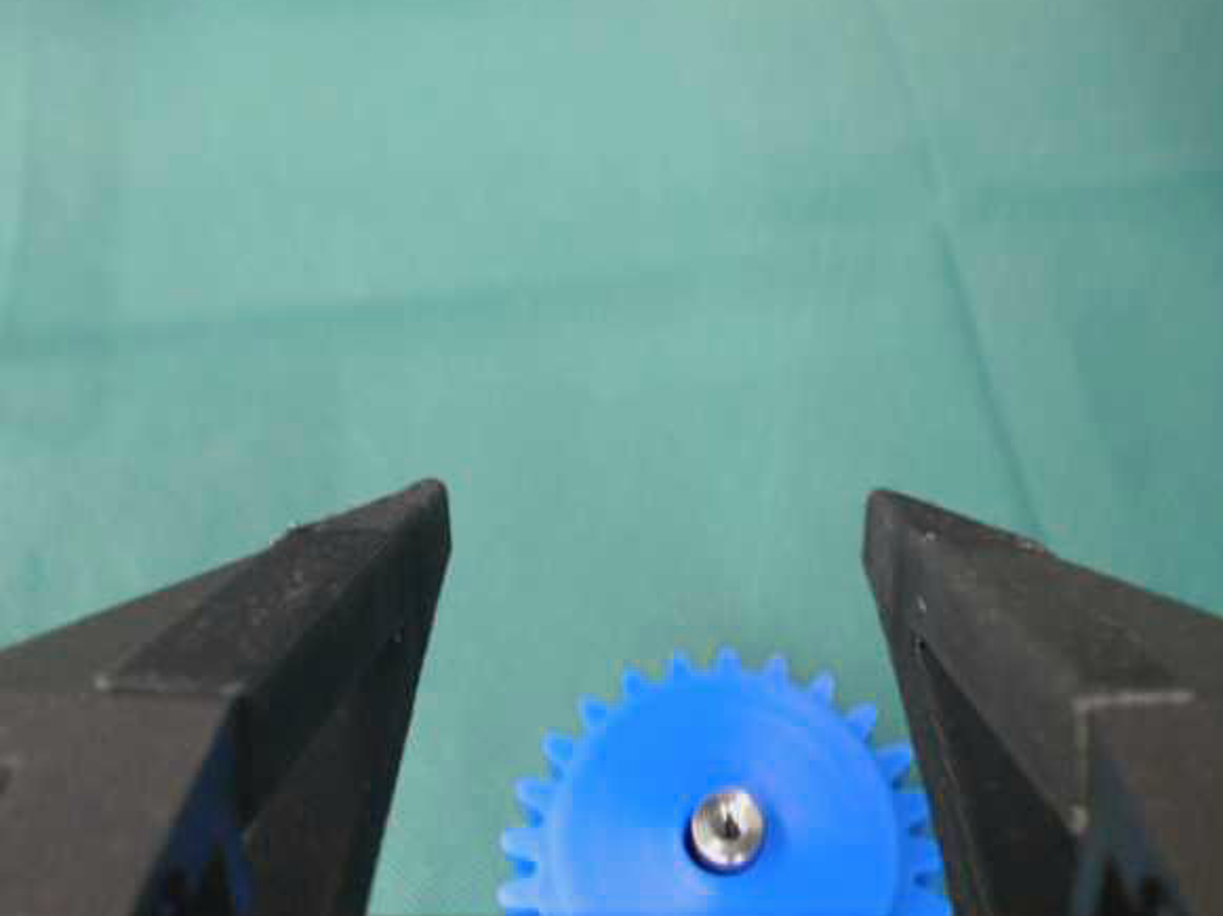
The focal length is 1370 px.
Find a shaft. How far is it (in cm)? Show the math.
Position in the image: (731, 824)
Endpoints: (727, 790), (727, 872)
Size in the image = 872 - 790 = 82 px
Actual size ≈ 1.3 cm
Distance = focal length * actual size / size in the image = 1370 * 1.3 / 82 = 21.7 cm
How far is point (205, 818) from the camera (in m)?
0.086
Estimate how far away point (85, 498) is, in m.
0.319
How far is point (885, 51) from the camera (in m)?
0.381
